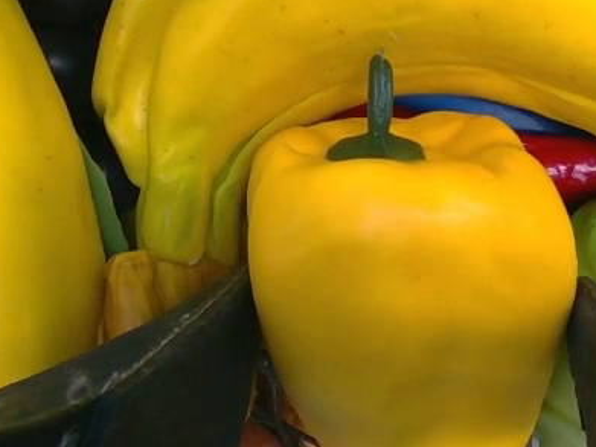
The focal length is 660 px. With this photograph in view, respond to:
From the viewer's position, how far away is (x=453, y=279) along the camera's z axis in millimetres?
115

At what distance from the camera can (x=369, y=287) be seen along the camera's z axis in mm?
115

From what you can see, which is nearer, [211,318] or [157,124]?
[211,318]

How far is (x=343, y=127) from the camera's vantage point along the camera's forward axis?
0.14 metres

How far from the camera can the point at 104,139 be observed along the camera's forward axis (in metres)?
0.16

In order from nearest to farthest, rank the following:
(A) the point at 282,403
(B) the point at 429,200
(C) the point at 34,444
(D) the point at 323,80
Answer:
1. (C) the point at 34,444
2. (B) the point at 429,200
3. (D) the point at 323,80
4. (A) the point at 282,403

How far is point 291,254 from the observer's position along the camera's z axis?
4.67 inches

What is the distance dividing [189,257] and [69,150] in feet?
0.11

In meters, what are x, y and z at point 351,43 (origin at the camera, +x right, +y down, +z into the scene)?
(0.011, -0.036, 0.132)

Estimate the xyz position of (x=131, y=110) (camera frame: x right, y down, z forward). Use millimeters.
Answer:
(-34, -24, 149)

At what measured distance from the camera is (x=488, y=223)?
0.11 metres

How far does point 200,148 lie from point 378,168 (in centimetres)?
4.6

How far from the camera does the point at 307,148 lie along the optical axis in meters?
0.13

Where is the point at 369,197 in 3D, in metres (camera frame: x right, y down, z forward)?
(0.013, -0.004, 0.113)

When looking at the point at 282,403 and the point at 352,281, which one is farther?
the point at 282,403

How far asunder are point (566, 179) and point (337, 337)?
0.297ft

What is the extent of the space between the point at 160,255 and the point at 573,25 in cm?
9.5

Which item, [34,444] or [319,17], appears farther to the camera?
[319,17]

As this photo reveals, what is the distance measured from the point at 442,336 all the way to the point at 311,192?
1.40 inches

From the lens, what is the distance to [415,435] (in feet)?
0.44

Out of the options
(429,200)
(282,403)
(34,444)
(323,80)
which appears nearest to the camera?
(34,444)

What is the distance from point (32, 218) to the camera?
0.12 meters

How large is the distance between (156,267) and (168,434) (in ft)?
0.15
